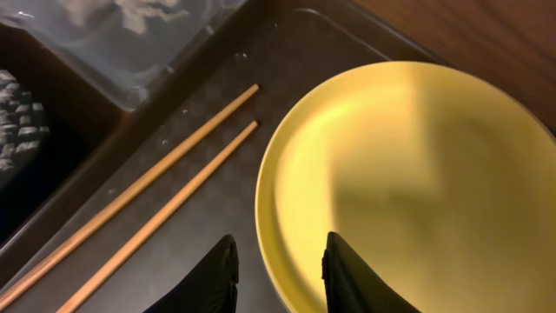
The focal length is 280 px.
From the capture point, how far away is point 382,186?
0.19 meters

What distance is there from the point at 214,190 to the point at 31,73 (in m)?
0.19

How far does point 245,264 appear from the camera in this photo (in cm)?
18.2

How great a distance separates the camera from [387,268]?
176mm

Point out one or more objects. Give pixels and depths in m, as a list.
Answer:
- yellow plate [417,191]: 0.185 m

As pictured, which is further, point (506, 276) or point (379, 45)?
point (379, 45)

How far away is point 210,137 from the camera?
204 millimetres

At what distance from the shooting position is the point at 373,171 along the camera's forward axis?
19.0 cm

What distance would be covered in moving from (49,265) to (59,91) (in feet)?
0.43

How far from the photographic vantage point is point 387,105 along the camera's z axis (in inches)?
7.77

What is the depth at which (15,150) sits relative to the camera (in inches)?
8.46

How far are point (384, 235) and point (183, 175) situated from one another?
14.1cm

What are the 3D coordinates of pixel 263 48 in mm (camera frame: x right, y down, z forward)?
(-9, -83, 220)

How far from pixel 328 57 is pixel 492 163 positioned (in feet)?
0.44

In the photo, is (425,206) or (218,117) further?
(218,117)

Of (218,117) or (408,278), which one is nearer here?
(408,278)

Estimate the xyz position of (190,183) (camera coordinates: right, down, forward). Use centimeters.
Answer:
(-5.9, 2.0, 19.5)

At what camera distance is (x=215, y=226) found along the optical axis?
18.9 centimetres
